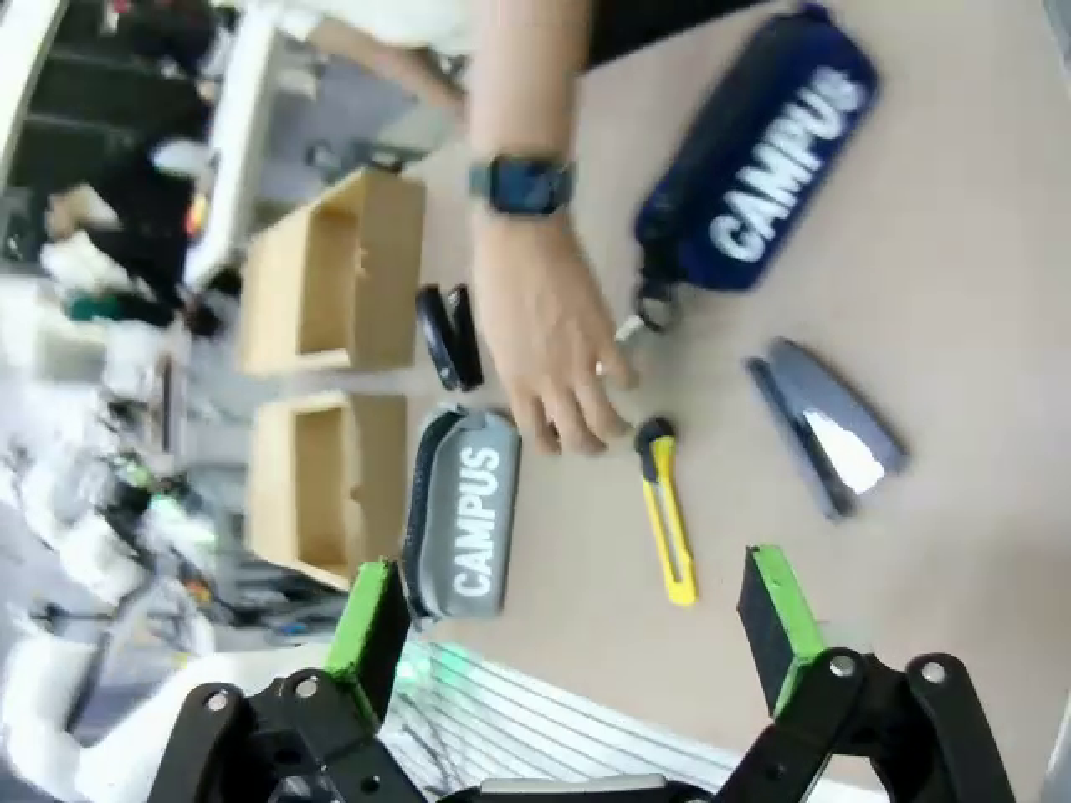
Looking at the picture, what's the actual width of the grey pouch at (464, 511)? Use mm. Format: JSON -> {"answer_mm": 98}
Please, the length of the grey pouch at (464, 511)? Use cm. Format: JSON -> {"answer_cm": 20.8}
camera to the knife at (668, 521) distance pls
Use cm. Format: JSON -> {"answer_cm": 46.1}
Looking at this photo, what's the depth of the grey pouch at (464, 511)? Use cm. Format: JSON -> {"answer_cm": 58.8}
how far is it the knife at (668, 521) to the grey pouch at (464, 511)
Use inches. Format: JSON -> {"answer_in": 8.5}
